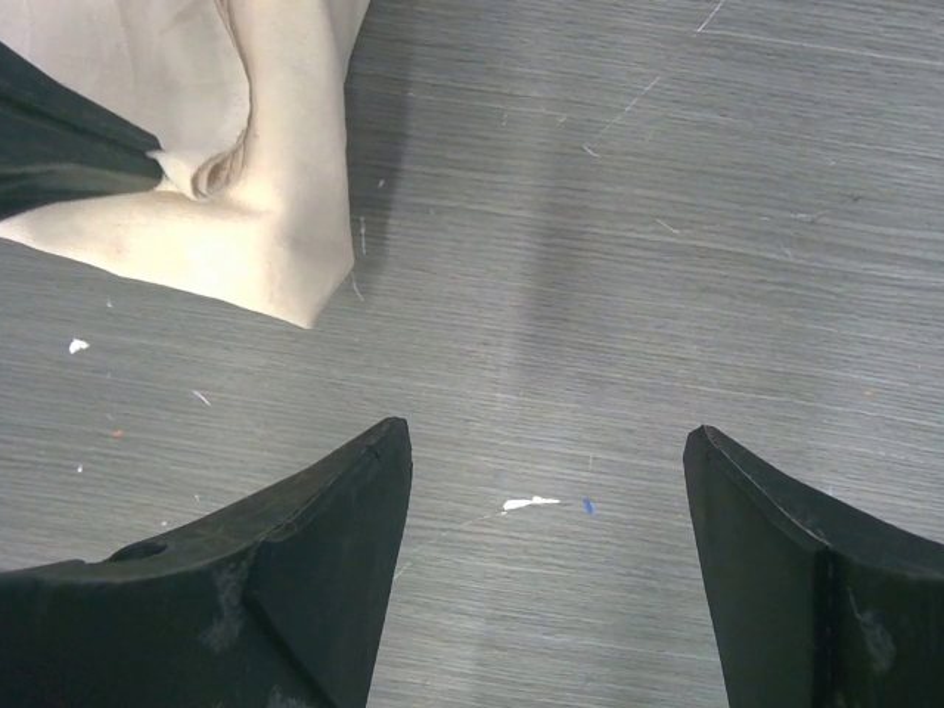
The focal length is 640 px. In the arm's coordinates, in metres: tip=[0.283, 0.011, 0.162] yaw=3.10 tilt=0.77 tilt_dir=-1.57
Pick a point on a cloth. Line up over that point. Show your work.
Cloth: pixel (216, 70)
Spot straight below the gripper: (563, 366)
Error right in the picture ≈ -0.112 m
Error up in the picture ≈ 0.106 m
Picture right, in the arm's axes = (cos(yaw), sin(yaw)) = (cos(3.10), sin(3.10)) = (-0.999, 0.042)
Picture up, in the arm's axes = (-sin(yaw), cos(yaw)) = (-0.042, -0.999)
Move = error right * picture right + error up * picture up = -0.112 * (-0.999, 0.042) + 0.106 * (-0.042, -0.999) = (0.107, -0.111) m
New position = tip + move = (0.283, 0.011) + (0.107, -0.111) = (0.390, -0.100) m
Length of the move = sqrt(0.107^2 + (-0.111)^2) = 0.154 m
Lined up before the move (within 0.02 m)? 0.154 >= 0.02, so no
